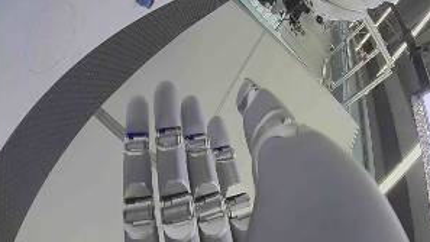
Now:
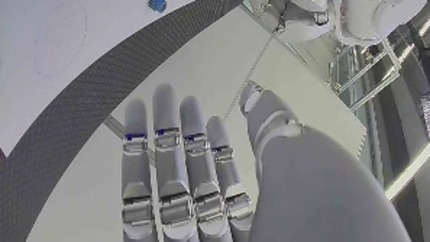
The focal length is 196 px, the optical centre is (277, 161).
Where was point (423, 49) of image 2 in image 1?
[414, 48]
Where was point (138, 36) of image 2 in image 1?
[126, 32]
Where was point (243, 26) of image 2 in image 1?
[236, 21]
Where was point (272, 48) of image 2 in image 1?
[266, 43]
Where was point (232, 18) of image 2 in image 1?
[224, 12]
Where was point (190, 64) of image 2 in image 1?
[182, 58]
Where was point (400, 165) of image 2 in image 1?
[392, 163]
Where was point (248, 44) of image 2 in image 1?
[241, 38]
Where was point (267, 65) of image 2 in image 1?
[259, 60]
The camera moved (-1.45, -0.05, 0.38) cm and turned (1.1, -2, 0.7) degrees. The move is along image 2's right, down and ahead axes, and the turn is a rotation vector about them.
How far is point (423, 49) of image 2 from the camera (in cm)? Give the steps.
Match in image 1: (414, 48)
Lens distortion: too large to triangulate
Depth ≈ 58.9 cm
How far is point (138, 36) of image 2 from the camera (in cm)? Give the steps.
Match in image 1: (126, 32)
Lens distortion: too large to triangulate
Depth ≈ 25.0 cm
